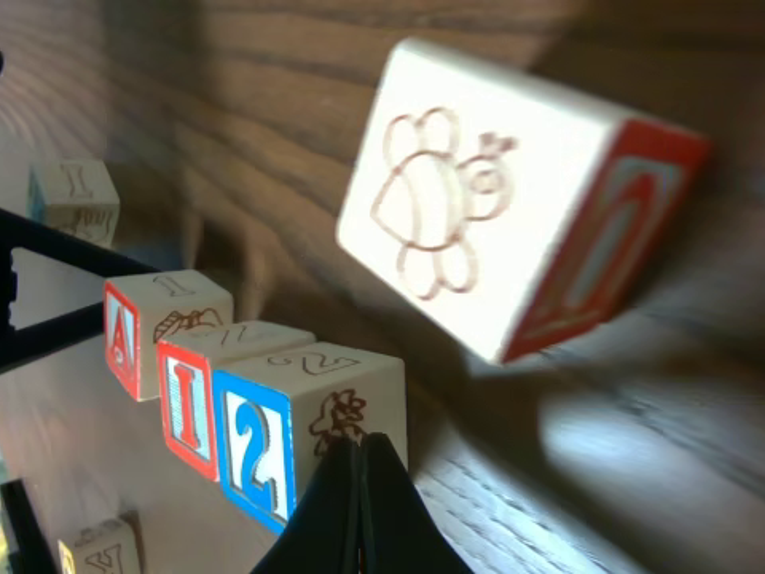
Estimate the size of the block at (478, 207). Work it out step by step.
Real span ≈ 3.9 cm
Endpoints: (355, 165), (639, 262)
Apparent span = √((639 − 355)² + (262 − 165)²) = 300 px
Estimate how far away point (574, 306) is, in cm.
6.3
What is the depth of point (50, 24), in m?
0.272
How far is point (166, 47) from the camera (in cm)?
17.3
